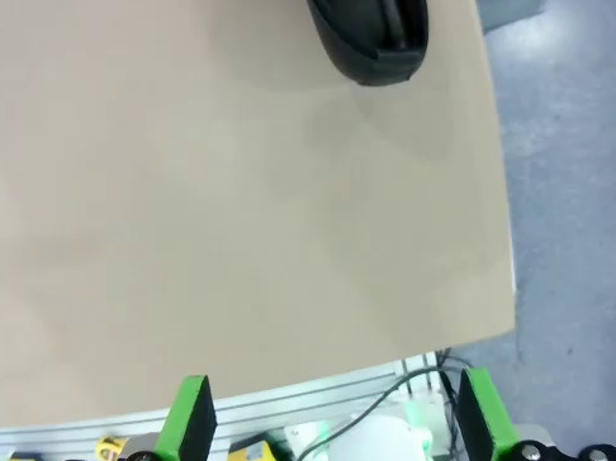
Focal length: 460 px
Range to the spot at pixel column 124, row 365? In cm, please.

44.5 centimetres

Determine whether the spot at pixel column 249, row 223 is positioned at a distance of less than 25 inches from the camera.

yep

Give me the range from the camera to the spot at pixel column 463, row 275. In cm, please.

40.5 centimetres

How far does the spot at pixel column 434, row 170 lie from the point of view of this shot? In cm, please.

36.6 centimetres

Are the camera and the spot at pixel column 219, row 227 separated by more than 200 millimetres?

yep

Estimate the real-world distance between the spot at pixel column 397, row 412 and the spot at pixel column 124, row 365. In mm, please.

395 millimetres

